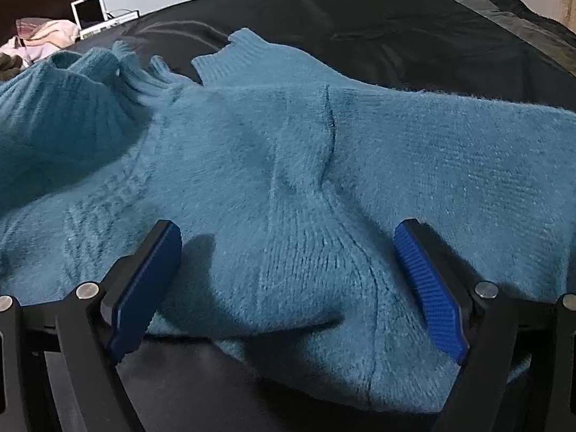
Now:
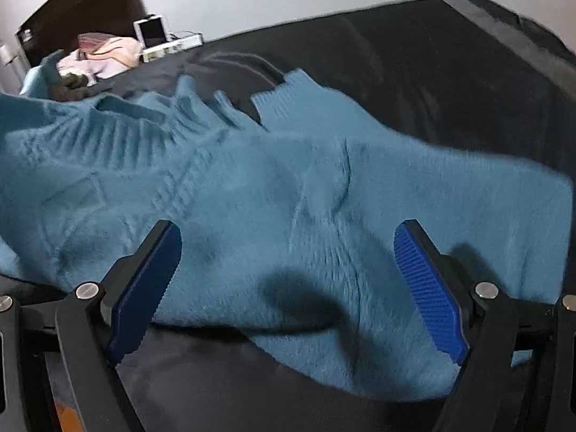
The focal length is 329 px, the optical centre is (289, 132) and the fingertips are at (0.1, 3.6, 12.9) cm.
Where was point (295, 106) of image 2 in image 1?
[242, 66]
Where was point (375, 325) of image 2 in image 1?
[375, 320]
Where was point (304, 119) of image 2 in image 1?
[253, 79]
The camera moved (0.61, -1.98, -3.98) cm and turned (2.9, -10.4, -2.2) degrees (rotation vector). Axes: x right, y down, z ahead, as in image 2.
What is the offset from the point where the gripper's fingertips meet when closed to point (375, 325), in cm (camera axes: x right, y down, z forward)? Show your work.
Same point in image 1: (375, 320)
Lens distortion: large, but it mostly cancels out here
Without the rotation = (375, 320) rotated by (-2.9, 10.4, 2.2) degrees = (438, 361)
Disparity in x = 438 - 375 = 63 px
Pixels from centre = 438 - 289 = 149 px
Depth = (focal length * move right - pixels from centre * move ahead) / disparity = (329 * 0.61 - 149 * (-3.98)) / 63 = (200.69 - (-593.02)) / 63 = 793.71 / 63 = 12.6 cm
Right of the camera ~ 3.9 cm
Down from the camera ~ 8.7 cm
Offset = (right, down, depth) - fingertips = (3.9, 8.7, 12.6) - (0.1, 3.6, 12.9) = (3.8, 5.1, -0.3) cm
Would the fingertips close on that exact spot? no
